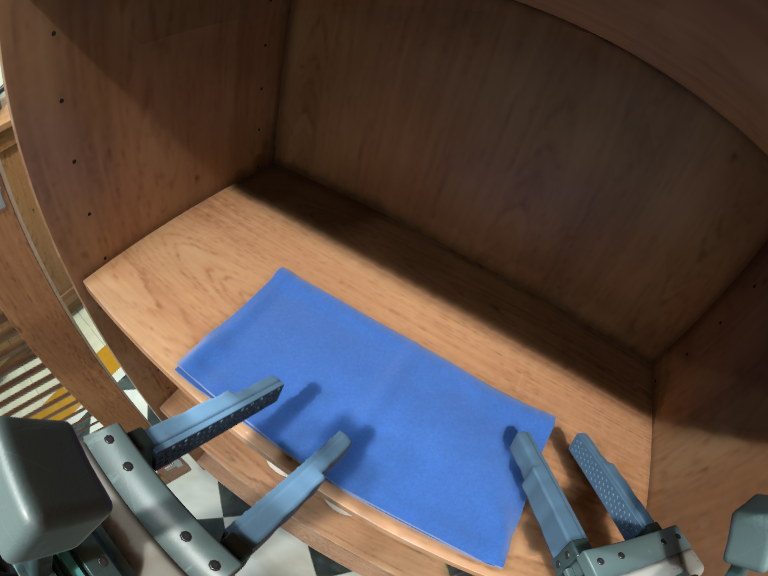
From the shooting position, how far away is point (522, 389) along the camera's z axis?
34.7 centimetres

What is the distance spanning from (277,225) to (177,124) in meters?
0.181

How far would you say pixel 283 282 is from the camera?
360 mm

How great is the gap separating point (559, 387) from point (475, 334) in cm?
11.5

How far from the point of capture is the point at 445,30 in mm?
316

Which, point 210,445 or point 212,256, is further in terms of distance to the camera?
point 210,445

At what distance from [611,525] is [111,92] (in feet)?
2.102

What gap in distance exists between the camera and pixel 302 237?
0.433 m

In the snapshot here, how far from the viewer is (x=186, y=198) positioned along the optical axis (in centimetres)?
41.3

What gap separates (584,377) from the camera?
14.74 inches

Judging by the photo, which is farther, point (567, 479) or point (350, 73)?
point (350, 73)

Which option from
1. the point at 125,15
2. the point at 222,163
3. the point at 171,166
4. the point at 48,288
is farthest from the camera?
the point at 222,163

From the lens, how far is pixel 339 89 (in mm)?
419

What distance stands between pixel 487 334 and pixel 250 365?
0.252 m

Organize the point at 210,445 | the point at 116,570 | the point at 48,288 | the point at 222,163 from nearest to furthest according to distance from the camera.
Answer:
the point at 116,570
the point at 48,288
the point at 222,163
the point at 210,445

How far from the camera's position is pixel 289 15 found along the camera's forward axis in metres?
0.377

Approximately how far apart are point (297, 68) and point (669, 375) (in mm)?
651

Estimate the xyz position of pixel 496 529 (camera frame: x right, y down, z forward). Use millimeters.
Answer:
(89, 190, 229)

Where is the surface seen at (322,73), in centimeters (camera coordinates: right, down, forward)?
(-8.2, -28.4, 41.4)

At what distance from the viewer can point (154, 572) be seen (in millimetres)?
76

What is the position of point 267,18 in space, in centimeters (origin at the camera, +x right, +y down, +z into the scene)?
(-14.8, -34.3, 35.1)

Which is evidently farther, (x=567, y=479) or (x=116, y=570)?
(x=567, y=479)

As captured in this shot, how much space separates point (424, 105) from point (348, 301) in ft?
0.800
